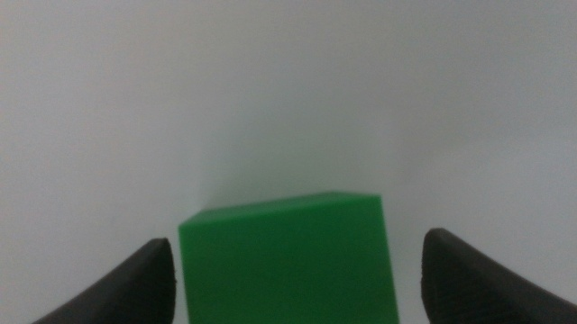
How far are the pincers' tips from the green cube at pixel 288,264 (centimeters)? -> About 0.9 centimeters.
